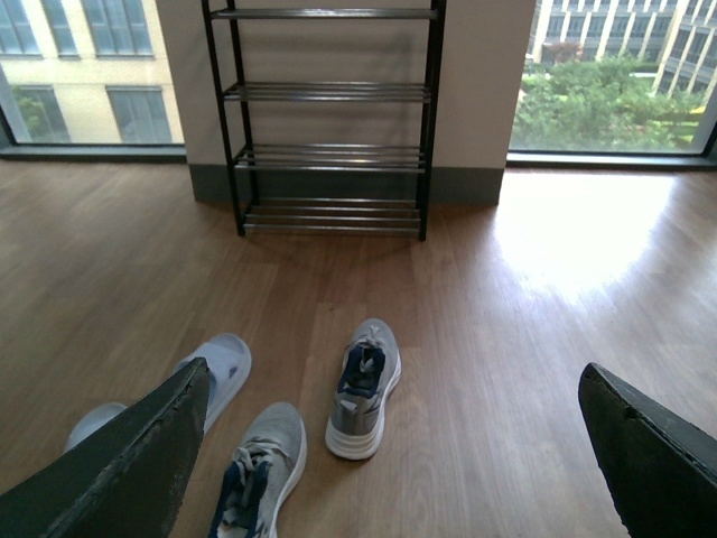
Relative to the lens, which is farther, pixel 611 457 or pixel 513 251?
pixel 513 251

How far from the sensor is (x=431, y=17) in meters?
0.96

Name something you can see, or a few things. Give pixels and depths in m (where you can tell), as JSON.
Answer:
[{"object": "sneakers", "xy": [361, 388], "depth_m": 0.637}, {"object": "rack", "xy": [326, 124]}]

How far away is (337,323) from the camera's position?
88.0cm

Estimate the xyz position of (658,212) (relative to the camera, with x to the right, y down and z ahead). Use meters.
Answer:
(0.891, -0.184, 1.316)

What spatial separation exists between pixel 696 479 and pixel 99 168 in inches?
74.27

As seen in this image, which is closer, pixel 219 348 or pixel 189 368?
pixel 189 368

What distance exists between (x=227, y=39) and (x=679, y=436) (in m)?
1.29

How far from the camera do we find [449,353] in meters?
0.81

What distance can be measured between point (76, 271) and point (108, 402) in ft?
1.52

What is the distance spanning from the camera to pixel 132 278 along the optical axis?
39.85 inches

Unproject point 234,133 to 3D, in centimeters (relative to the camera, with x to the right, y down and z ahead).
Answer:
(-35.4, -40.0, 126.8)

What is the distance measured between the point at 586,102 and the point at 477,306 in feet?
4.03

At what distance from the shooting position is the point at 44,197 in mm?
1395

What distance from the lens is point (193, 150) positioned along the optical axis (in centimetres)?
130.8

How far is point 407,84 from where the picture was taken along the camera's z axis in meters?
1.18

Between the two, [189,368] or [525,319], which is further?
[525,319]

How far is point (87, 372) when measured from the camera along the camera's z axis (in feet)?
2.53
